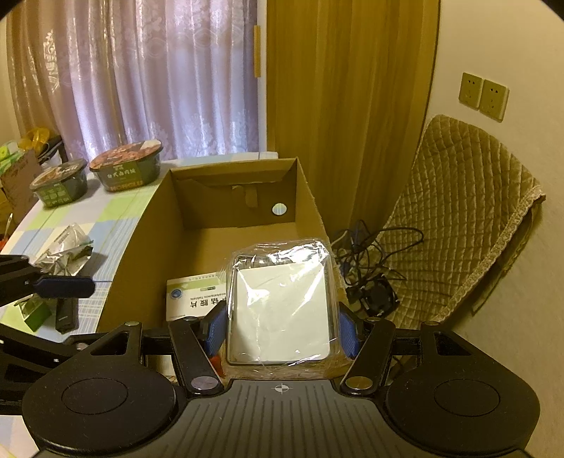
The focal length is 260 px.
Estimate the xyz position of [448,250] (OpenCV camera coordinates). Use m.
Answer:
(0.411, 0.017, 0.553)

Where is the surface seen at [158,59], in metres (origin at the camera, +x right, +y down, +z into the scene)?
(-0.692, -1.049, 1.107)

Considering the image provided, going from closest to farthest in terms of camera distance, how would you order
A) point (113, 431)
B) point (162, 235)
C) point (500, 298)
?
point (113, 431) < point (162, 235) < point (500, 298)

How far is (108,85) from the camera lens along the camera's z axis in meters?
1.09

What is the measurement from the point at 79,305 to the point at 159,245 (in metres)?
0.19

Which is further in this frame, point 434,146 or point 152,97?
point 152,97

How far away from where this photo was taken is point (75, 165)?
1.786 ft

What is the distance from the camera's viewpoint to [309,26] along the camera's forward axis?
496 mm

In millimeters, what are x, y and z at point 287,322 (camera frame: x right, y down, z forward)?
(3, 37, 120)

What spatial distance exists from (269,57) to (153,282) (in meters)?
0.59

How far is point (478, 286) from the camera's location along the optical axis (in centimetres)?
51.2

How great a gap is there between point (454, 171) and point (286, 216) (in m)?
0.44

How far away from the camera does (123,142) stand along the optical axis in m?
1.35

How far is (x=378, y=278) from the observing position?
2.493 feet

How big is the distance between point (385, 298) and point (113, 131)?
1693 millimetres

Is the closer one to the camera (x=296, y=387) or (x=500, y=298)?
(x=296, y=387)

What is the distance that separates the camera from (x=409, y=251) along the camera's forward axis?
2.371ft

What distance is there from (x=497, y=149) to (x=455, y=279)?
0.31m

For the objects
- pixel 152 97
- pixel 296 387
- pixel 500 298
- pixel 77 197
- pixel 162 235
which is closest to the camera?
pixel 296 387

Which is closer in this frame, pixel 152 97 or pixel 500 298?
pixel 500 298

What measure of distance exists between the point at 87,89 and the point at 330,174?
152.2 cm

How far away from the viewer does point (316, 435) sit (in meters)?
0.04

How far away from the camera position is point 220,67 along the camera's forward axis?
1197mm
